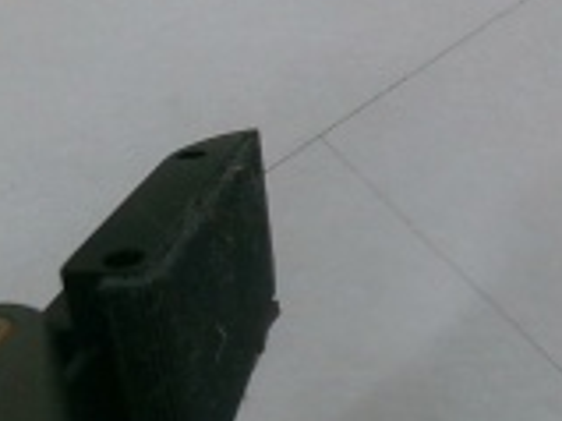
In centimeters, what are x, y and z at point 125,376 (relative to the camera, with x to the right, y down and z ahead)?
(-1.5, 1.7, 8.2)

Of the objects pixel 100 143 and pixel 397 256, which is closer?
pixel 397 256

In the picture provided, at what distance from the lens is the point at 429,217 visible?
0.523 ft

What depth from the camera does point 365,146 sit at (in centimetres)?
17.1

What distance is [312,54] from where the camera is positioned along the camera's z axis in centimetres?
18.8

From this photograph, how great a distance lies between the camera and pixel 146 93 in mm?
187

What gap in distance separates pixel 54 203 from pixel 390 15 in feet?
0.289

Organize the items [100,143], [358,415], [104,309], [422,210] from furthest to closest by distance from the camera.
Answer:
1. [100,143]
2. [422,210]
3. [358,415]
4. [104,309]

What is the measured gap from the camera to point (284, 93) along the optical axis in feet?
0.597

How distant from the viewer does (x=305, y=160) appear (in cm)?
17.1

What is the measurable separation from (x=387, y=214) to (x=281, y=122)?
3.4 cm

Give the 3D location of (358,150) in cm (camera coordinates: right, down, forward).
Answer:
(1.8, -1.3, 17.1)

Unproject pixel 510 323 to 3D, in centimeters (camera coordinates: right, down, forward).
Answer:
(4.5, 2.2, 14.4)

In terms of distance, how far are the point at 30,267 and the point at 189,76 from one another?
56 millimetres

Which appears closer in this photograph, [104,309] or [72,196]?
[104,309]

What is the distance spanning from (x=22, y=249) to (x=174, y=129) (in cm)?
4.0

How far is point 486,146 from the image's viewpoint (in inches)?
6.56

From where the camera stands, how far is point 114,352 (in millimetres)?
81

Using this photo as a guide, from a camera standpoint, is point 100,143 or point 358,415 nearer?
point 358,415

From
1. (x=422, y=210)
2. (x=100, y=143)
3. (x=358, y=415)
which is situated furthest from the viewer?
(x=100, y=143)

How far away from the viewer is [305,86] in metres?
0.182

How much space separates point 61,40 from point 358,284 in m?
0.097
